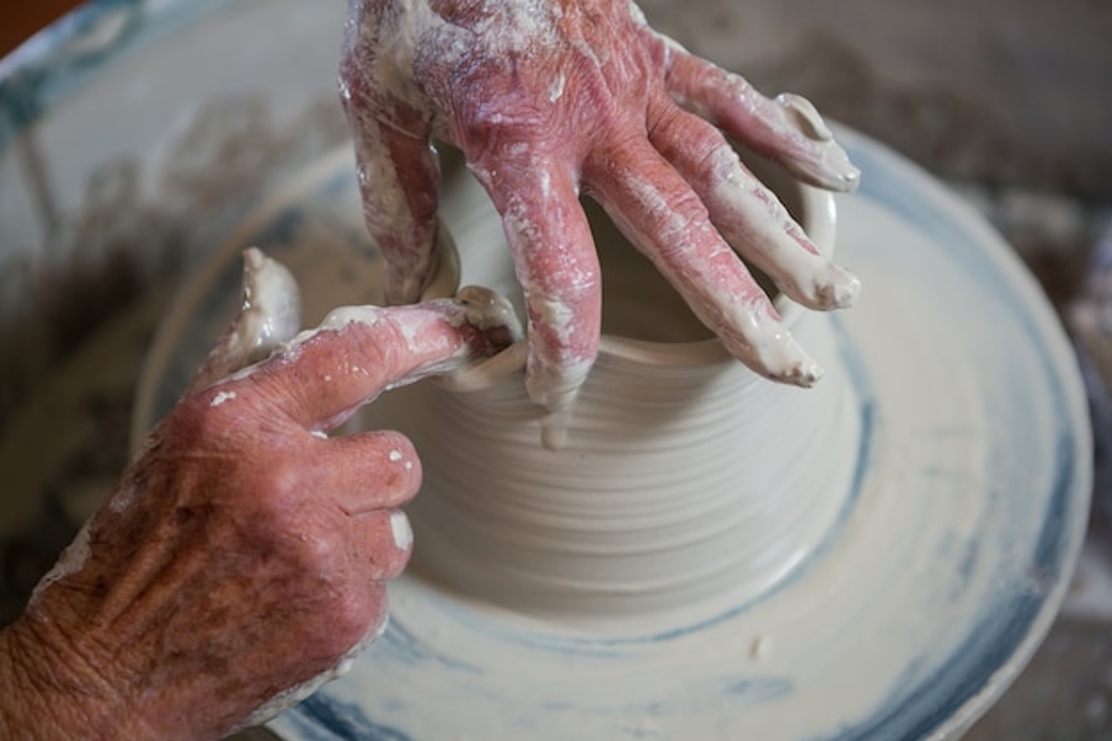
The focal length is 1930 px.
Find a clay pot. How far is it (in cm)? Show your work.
Pixel: (629, 452)
Endpoints: (413, 505), (857, 416)
Size in pixels = √((857 − 413)² + (505 − 416)²) = 453 px
Real size ≈ 15.0 cm
Depth = focal length × real size ÷ size in pixels = 1930 × 15.0 ÷ 453 = 63.9 cm
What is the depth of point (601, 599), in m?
0.65
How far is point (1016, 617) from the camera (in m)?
0.66
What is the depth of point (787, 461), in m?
0.65
